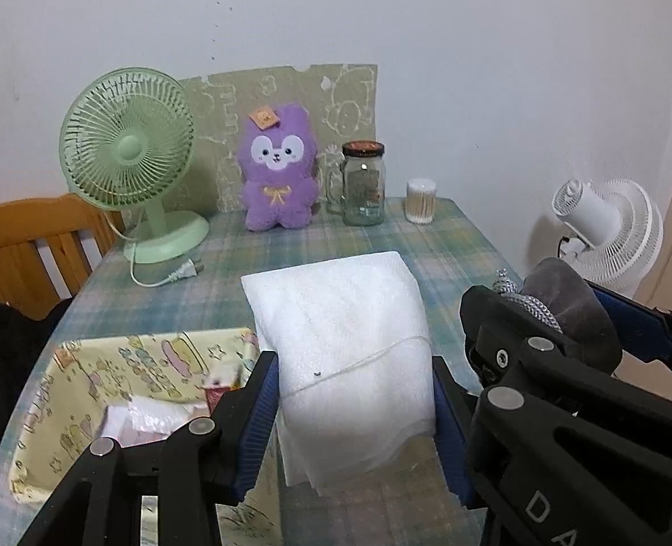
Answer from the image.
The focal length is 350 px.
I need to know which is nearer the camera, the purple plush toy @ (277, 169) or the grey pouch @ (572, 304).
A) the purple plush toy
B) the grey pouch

B

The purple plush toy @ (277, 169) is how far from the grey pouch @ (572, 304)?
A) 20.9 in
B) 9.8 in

A

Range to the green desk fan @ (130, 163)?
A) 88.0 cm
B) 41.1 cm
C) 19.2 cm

B

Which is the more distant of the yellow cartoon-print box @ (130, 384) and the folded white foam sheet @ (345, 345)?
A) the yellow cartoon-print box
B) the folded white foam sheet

A

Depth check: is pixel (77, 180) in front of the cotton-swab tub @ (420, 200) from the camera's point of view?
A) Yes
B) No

A

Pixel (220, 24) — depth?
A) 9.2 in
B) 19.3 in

B

